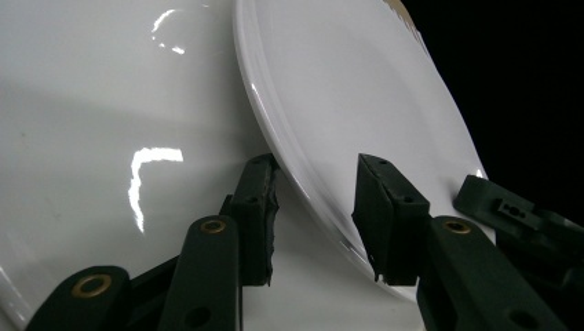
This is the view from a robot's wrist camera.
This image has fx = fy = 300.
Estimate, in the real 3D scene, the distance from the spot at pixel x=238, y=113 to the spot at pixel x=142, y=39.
around 4.0 centimetres
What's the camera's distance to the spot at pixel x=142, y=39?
around 9.8 centimetres
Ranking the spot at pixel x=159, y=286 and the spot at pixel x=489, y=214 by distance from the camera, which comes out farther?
the spot at pixel x=489, y=214
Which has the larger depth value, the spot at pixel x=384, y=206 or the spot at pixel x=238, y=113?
the spot at pixel x=238, y=113
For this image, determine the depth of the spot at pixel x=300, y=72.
around 16.2 centimetres
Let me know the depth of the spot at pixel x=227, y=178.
around 10.2 centimetres
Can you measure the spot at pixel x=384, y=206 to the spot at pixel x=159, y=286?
around 5.5 centimetres
